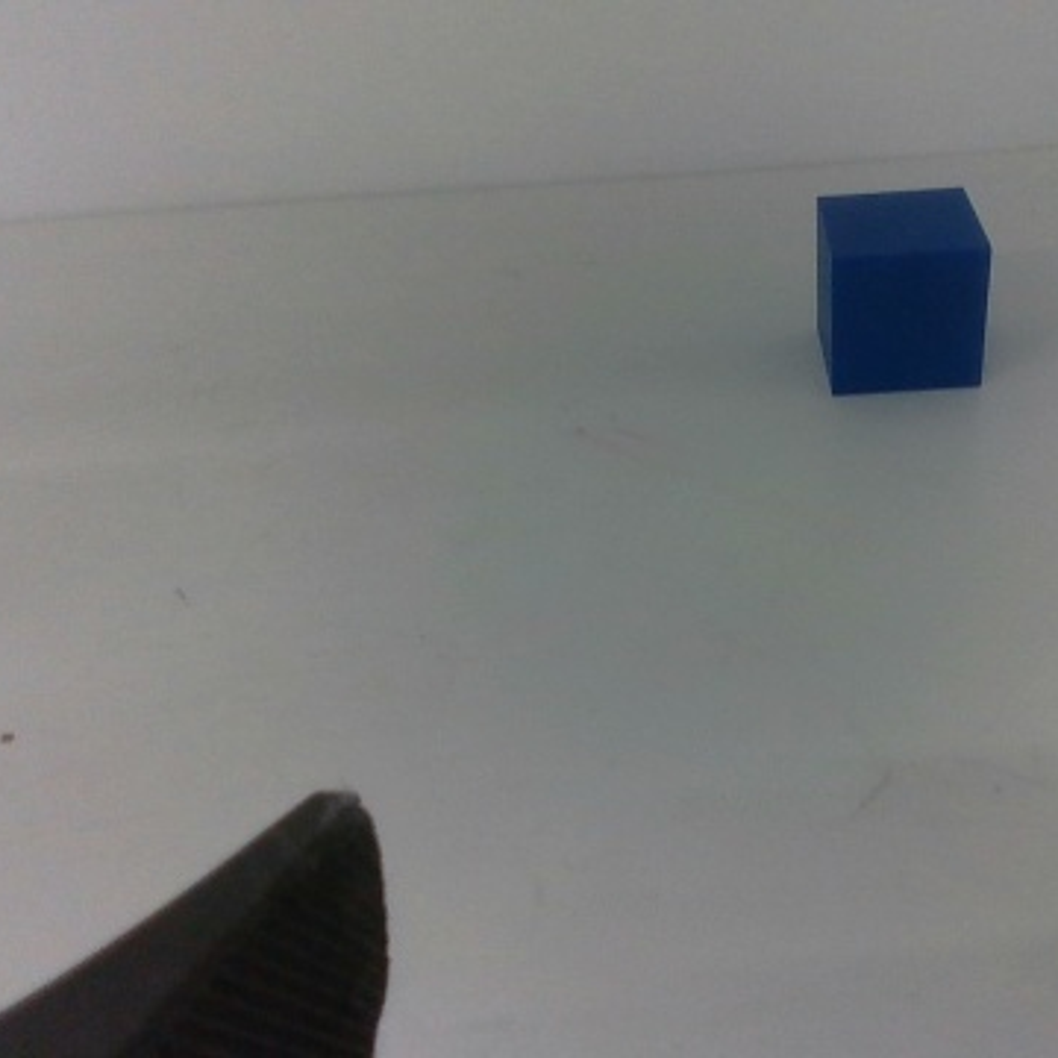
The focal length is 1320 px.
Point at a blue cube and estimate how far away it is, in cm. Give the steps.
Position in the image: (900, 236)
Endpoints: (903, 192), (903, 389)
Size in pixels = 389 - 192 = 197 px
Actual size ≈ 6.8 cm
Distance = focal length * actual size / size in pixels = 1320 * 6.8 / 197 = 45.6 cm
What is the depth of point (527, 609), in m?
0.365
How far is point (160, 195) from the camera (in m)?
0.626
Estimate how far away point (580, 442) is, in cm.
43.6
